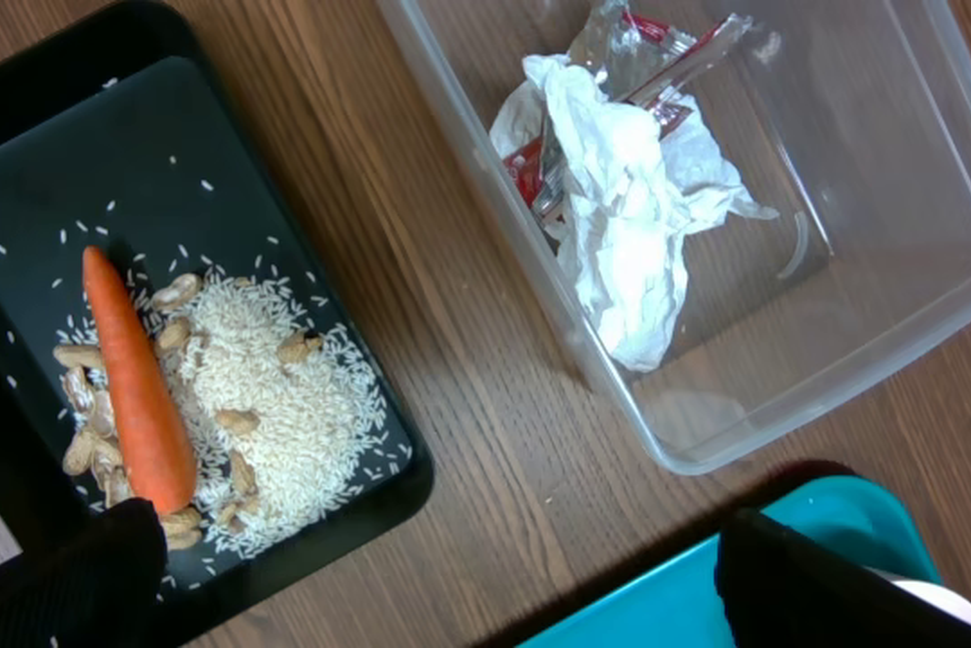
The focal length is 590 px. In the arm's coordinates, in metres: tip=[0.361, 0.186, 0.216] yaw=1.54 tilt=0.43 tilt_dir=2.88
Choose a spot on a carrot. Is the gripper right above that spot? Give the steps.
Carrot: pixel (150, 429)
Going straight down, the gripper lands at: (400, 371)
Offset right in the picture ≈ -0.121 m
Offset up in the picture ≈ -0.025 m
Picture right, in the arm's axes = (cos(yaw), sin(yaw)) = (cos(1.54), sin(1.54)) = (0.031, 1.000)
Picture up, in the arm's axes = (-sin(yaw), cos(yaw)) = (-1.000, 0.031)
Move = offset right × picture right + offset up × picture up = -0.121 × (0.031, 1.000) + (-0.025) × (-1.000, 0.031) = (0.021, -0.122) m
Target = tip + move = (0.361, 0.186) + (0.021, -0.122) = (0.382, 0.064) m
Length of the move = √(0.021² + (-0.122)²) = 0.124 m
Lined up (within 0.02 m)? 0.124 ≥ 0.02, so no
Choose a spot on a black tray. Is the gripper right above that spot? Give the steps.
Black tray: pixel (47, 141)
Going straight down, the gripper lands at: (400, 371)
Offset right in the picture ≈ -0.179 m
Offset up in the picture ≈ 0.117 m
Picture right, in the arm's axes = (cos(yaw), sin(yaw)) = (cos(1.54), sin(1.54)) = (0.031, 1.000)
Picture up, in the arm's axes = (-sin(yaw), cos(yaw)) = (-1.000, 0.031)
Move = offset right × picture right + offset up × picture up = -0.179 × (0.031, 1.000) + 0.117 × (-1.000, 0.031) = (-0.123, -0.175) m
Target = tip + move = (0.361, 0.186) + (-0.123, -0.175) = (0.238, 0.011) m
Length of the move = √((-0.123)² + (-0.175)²) = 0.214 m
Lined up (within 0.02 m)? 0.214 ≥ 0.02, so no
